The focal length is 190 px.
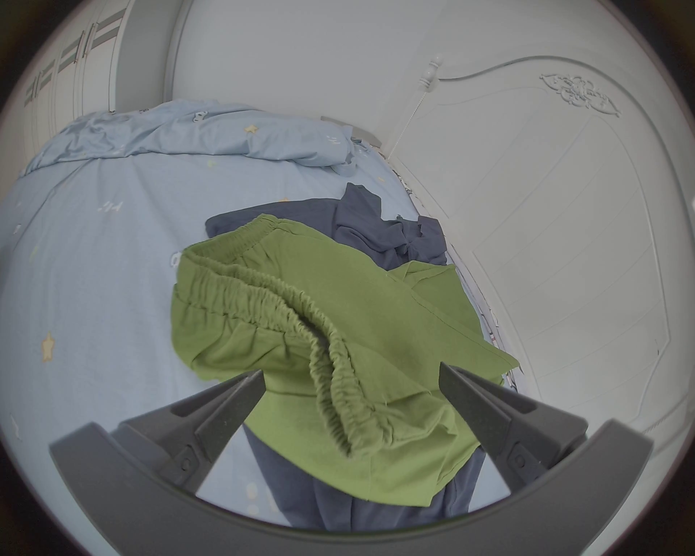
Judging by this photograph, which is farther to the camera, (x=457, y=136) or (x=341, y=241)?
(x=457, y=136)

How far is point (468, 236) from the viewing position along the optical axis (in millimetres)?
437

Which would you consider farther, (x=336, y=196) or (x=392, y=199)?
(x=392, y=199)

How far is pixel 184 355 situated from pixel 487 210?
1.932 ft

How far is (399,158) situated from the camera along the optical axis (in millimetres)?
749

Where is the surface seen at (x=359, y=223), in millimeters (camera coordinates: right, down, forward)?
(23, -99, 330)

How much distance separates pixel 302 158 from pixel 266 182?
14.7cm

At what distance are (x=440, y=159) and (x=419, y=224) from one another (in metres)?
0.315

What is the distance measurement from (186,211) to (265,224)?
15.3cm

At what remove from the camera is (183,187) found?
248mm

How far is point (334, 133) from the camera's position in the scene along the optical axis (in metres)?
0.494

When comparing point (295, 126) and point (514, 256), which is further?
point (295, 126)

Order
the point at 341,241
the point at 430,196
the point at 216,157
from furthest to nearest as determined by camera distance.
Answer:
the point at 430,196
the point at 216,157
the point at 341,241

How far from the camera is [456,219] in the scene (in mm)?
474

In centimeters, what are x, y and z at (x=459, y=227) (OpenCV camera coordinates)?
(31.4, -14.0, 46.3)

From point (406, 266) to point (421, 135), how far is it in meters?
0.672

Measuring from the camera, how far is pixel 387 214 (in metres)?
0.435

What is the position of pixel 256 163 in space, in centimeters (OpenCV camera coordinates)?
(-21.3, -27.1, 37.4)

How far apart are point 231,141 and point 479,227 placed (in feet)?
2.119

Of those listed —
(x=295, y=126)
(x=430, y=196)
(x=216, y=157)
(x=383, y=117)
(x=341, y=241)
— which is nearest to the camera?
(x=341, y=241)

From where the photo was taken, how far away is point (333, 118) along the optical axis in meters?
1.074

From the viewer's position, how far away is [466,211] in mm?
445

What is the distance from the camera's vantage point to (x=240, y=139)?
1.136ft
